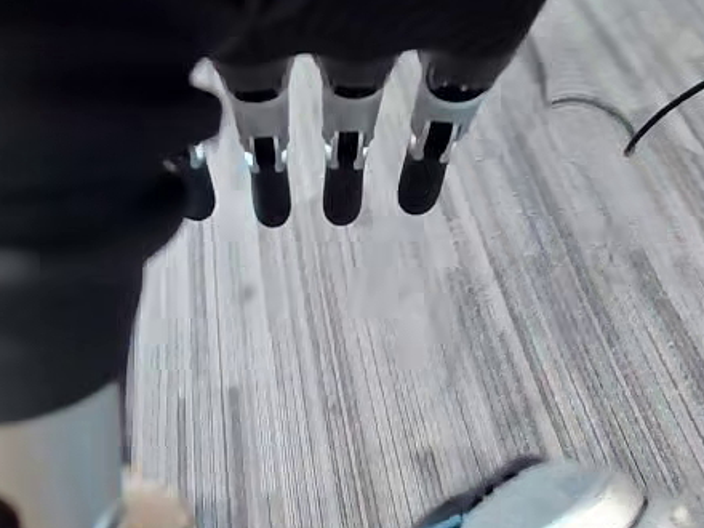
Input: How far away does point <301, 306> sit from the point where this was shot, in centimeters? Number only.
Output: 54.0
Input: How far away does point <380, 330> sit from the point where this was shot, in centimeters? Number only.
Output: 52.1
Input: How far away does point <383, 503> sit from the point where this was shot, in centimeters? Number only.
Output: 44.1
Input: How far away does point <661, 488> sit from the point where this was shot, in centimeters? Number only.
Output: 43.4
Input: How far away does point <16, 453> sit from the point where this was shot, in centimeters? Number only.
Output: 7.6
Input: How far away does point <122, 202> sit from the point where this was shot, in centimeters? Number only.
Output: 5.8
